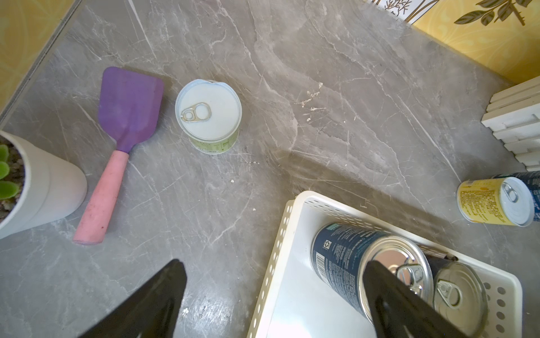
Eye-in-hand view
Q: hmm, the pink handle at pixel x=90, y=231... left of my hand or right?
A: Left.
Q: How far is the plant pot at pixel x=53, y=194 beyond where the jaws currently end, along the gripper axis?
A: 87 millimetres.
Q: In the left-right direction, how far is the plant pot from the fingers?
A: 209 millimetres left.
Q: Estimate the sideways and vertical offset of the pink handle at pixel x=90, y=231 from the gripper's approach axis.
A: 194 millimetres left, 64 millimetres down.
